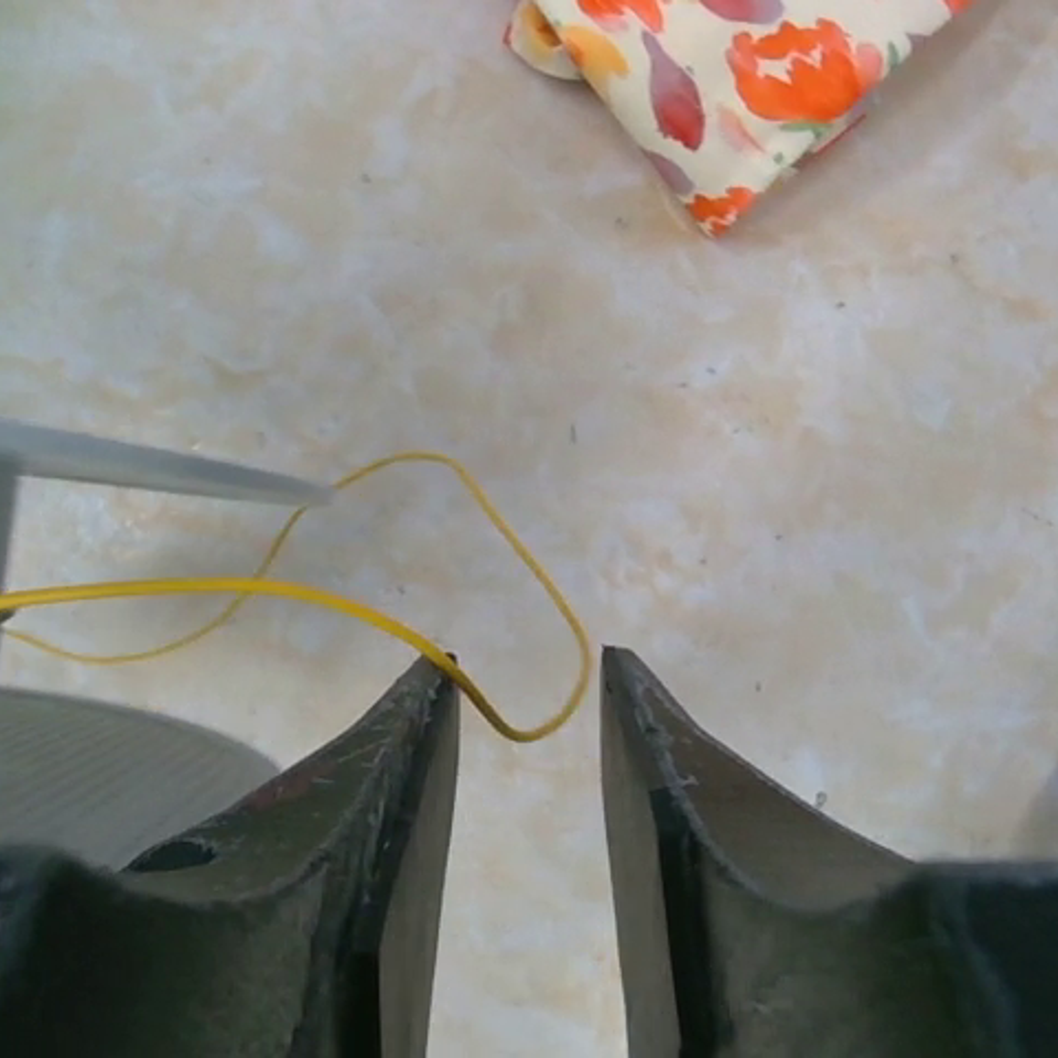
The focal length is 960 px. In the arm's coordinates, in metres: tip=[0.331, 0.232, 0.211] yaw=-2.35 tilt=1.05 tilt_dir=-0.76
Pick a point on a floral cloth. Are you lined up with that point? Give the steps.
Floral cloth: at (730, 78)
Going straight down, the gripper lands at: (552, 691)
Gap right in the image: about 0.061 m
Gap up in the image: about 0.202 m
Image right, in the arm's axes = (cos(yaw), sin(yaw)) = (cos(-2.35), sin(-2.35)) = (-0.703, -0.711)
Image up, in the arm's axes = (-sin(yaw), cos(yaw)) = (0.711, -0.703)
Move = gap right * image right + gap up * image up = 0.061 * (-0.703, -0.711) + 0.202 * (0.711, -0.703) = (0.101, -0.185) m
Goal = tip + move = (0.331, 0.232) + (0.101, -0.185) = (0.432, 0.047) m
Length of the move = sqrt(0.101^2 + (-0.185)^2) = 0.211 m
Lined up (within 0.02 m)? 0.211 >= 0.02, so no
